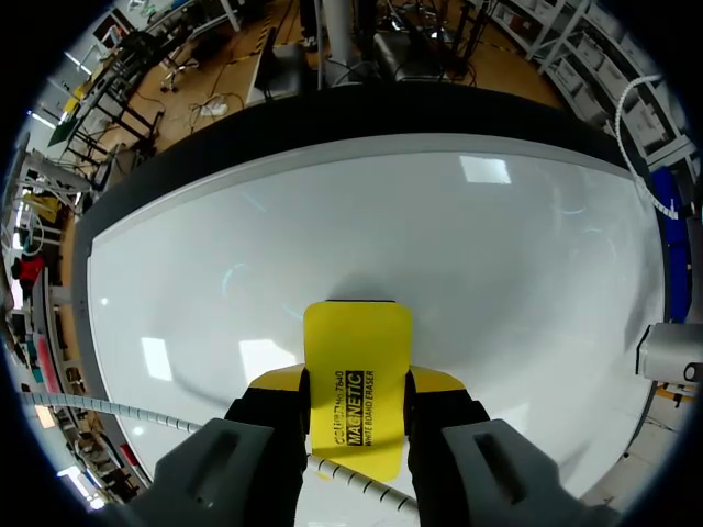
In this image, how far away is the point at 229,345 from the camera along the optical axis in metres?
0.13

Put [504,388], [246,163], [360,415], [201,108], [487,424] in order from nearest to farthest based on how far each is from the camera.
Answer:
[487,424] < [360,415] < [504,388] < [246,163] < [201,108]

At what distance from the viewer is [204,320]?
131mm

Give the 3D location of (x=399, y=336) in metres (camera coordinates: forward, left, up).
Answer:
(0.095, -0.018, -0.029)

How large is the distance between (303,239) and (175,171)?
0.15 metres

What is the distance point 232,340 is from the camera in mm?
129

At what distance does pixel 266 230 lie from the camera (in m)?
0.13

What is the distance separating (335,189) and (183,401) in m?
0.20

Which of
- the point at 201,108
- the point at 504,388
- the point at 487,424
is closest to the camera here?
the point at 487,424

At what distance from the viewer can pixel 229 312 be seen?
13.1cm

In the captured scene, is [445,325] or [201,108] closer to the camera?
[445,325]

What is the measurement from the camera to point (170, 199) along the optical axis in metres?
0.14

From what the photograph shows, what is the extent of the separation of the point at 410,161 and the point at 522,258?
9.7 centimetres

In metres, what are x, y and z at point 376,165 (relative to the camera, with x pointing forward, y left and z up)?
(0.134, -0.012, 0.064)

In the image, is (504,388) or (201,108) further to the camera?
(201,108)

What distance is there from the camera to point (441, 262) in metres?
0.13

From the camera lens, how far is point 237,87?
1001 millimetres

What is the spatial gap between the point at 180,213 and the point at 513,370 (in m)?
0.27

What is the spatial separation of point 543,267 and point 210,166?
260 mm

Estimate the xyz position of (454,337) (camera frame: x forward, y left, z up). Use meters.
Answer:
(0.123, -0.057, -0.040)

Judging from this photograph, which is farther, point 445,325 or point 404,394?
point 445,325

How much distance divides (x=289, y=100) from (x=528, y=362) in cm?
27.0

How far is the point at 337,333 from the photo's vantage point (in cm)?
9.6
